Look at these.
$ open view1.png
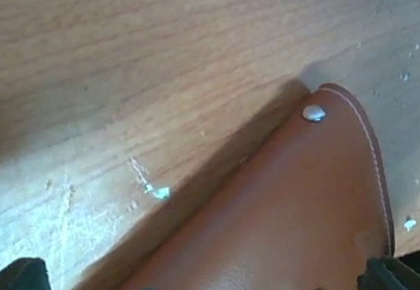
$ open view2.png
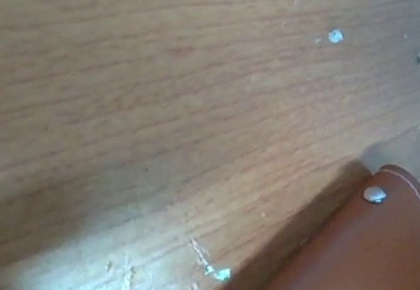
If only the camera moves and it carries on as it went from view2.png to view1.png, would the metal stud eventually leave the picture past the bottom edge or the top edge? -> the top edge
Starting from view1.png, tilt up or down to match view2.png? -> up
